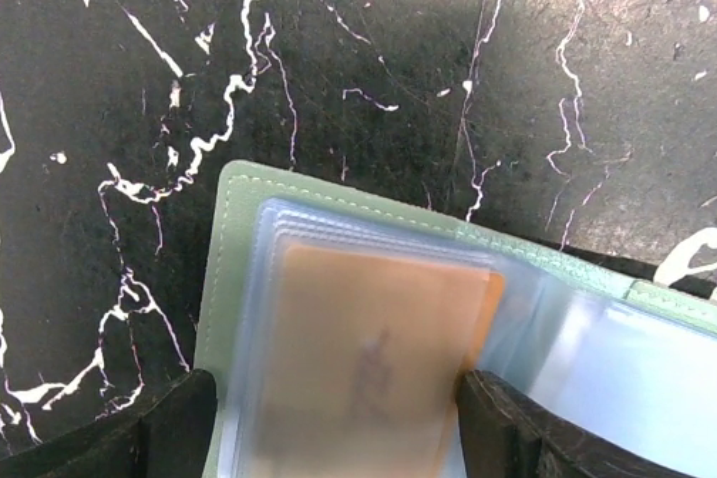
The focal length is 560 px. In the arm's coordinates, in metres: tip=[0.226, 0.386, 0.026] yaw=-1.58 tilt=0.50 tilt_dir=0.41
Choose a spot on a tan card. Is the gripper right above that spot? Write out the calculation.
Tan card: pixel (373, 340)
Where the gripper would land: (337, 379)
Gap right in the image ~ 0.009 m
Gap up in the image ~ 0.012 m
Image right, in the arm's axes = (cos(yaw), sin(yaw)) = (cos(-1.58), sin(-1.58)) = (-0.009, -1.000)
Image up, in the arm's axes = (-sin(yaw), cos(yaw)) = (1.000, -0.009)
Move = gap right * image right + gap up * image up = 0.009 * (-0.009, -1.000) + 0.012 * (1.000, -0.009) = (0.012, -0.009) m
New position = tip + move = (0.226, 0.386) + (0.012, -0.009) = (0.238, 0.377) m
Length of the move = sqrt(0.012**2 + (-0.009)**2) = 0.015 m
Lined up (within 0.02 m)? 0.015 < 0.02, so yes
